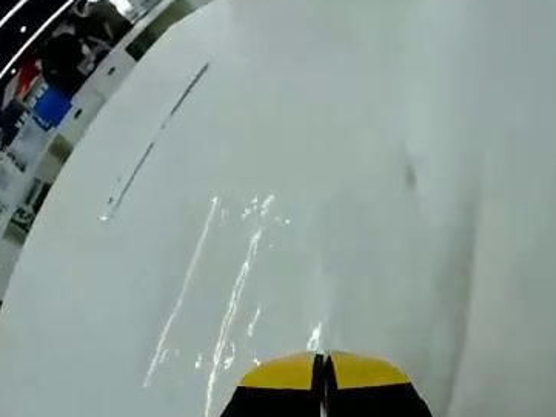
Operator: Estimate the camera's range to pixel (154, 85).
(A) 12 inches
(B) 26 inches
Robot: B
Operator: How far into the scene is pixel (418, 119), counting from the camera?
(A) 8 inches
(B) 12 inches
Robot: A
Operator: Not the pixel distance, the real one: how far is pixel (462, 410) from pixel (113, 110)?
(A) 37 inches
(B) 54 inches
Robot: A
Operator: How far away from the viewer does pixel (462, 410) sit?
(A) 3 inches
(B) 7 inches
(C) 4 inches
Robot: C
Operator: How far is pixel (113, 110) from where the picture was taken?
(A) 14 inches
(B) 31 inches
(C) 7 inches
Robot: B
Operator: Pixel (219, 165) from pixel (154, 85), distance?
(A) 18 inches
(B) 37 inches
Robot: A
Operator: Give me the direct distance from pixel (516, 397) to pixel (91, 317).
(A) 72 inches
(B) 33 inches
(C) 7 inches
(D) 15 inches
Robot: D
